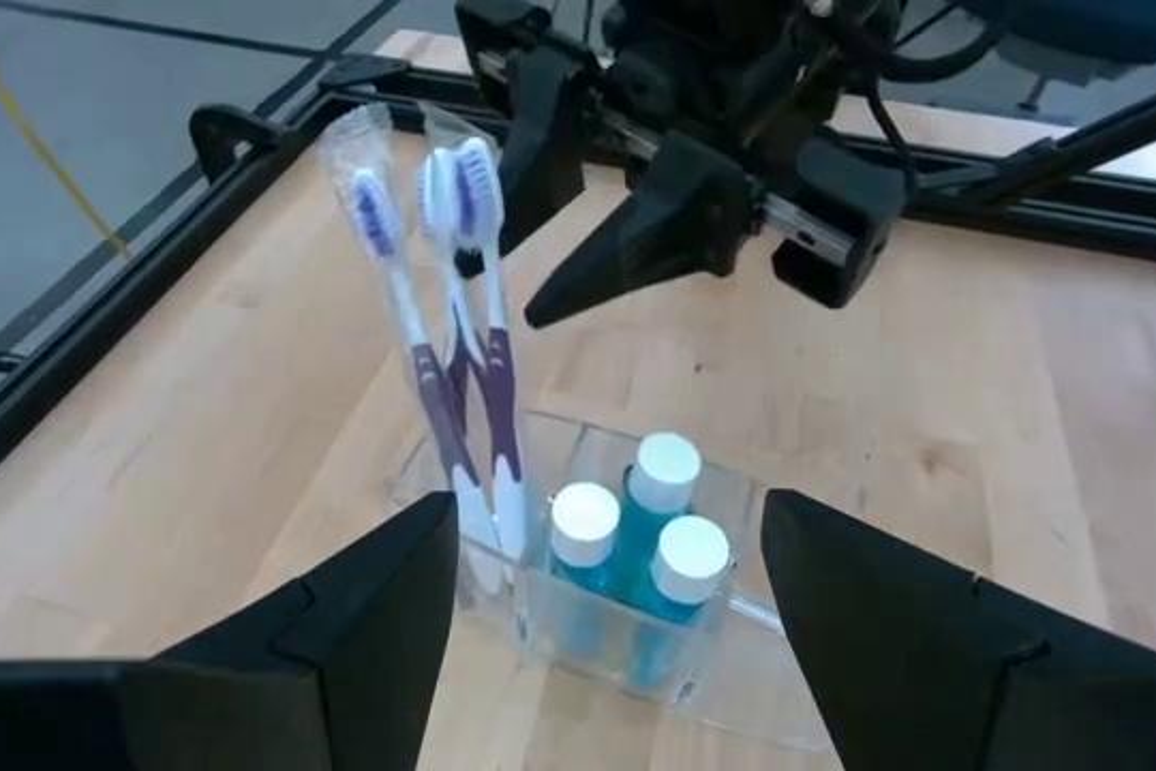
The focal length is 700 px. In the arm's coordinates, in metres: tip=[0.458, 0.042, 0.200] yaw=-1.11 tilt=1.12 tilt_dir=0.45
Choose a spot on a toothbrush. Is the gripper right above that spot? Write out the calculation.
Toothbrush: pixel (478, 174)
Spot straight below the gripper: below the image
Offset right in the image: about -0.031 m
Offset up in the image: about 0.143 m
Image right, in the arm's axes = (cos(yaw), sin(yaw)) = (cos(-1.11), sin(-1.11)) = (0.445, -0.896)
Image up, in the arm's axes = (-sin(yaw), cos(yaw)) = (0.896, 0.445)
Move = offset right * image right + offset up * image up = -0.031 * (0.445, -0.896) + 0.143 * (0.896, 0.445) = (0.114, 0.091) m
Target = tip + move = (0.458, 0.042) + (0.114, 0.091) = (0.572, 0.133) m
Distance to move = sqrt(0.114^2 + 0.091^2) = 0.146 m
Lined up (within 0.02 m)? 0.146 >= 0.02, so no
